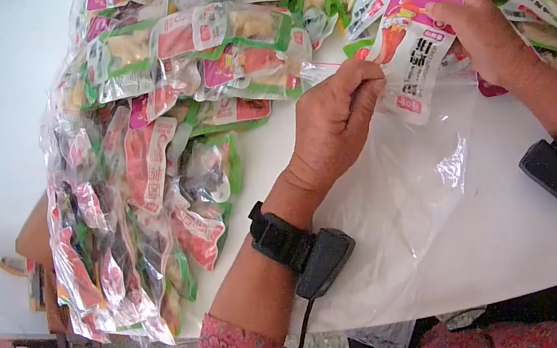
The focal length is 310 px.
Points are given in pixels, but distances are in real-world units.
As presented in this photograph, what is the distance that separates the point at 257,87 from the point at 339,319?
28.4 centimetres

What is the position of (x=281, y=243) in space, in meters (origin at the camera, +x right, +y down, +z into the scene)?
(0.002, 0.062, 0.274)

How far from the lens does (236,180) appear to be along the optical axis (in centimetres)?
38.9

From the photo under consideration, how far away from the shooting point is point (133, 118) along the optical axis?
421mm

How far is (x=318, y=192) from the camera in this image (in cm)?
27.1

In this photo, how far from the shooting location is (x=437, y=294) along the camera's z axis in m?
0.228

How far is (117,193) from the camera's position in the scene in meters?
0.419

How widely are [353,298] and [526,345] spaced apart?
189 millimetres

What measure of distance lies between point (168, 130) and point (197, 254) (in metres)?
0.176

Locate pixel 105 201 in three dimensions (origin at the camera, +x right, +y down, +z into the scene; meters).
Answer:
(-0.265, 0.030, 0.413)

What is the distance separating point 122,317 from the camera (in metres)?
0.424

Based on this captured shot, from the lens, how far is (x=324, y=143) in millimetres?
245

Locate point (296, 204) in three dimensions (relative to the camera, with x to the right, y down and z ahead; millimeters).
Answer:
(15, 27, 270)

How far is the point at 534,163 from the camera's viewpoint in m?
0.190

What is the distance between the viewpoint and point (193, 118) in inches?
16.88
